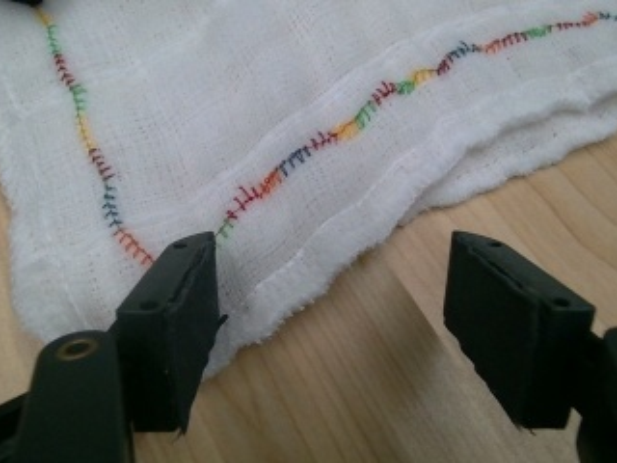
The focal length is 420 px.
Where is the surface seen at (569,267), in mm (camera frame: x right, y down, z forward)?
(77, 11, 125)

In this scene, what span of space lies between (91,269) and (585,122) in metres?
0.161

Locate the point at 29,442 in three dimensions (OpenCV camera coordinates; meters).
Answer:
(-0.032, 0.024, 0.046)

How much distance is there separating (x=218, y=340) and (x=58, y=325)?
39 millimetres

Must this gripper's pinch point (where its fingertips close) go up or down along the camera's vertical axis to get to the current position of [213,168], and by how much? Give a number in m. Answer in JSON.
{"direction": "up", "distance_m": 0.027}

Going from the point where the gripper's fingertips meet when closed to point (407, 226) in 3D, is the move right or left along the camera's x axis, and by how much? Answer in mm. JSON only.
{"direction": "right", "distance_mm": 24}

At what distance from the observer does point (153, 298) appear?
2.59 inches

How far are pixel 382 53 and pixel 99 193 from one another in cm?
9.6

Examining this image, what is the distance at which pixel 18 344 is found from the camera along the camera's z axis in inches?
3.90

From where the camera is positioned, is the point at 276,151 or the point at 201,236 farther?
the point at 276,151

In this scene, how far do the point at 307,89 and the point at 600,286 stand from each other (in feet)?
0.341

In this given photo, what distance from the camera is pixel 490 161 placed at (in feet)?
0.439

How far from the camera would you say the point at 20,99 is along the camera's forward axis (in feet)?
0.399

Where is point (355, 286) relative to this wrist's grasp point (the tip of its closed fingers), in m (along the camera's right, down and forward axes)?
(0.007, 0.006, 0.002)

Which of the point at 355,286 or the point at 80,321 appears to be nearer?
the point at 80,321

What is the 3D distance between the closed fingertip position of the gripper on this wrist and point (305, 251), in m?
0.007

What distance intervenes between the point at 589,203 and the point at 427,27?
7.7 cm

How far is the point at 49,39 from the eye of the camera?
12.8cm

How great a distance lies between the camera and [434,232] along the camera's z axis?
0.407 ft

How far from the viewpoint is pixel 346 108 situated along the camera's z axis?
0.417 ft

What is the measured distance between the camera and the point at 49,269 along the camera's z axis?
4.11 inches

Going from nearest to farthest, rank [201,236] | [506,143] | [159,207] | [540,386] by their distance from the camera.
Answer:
[540,386], [201,236], [159,207], [506,143]

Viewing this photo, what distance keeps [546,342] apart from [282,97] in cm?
9.6

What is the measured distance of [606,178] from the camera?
139mm

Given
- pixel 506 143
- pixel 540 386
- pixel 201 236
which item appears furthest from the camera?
pixel 506 143

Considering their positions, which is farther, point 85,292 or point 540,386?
point 85,292

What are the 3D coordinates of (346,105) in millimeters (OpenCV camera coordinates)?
(11, -38, 127)
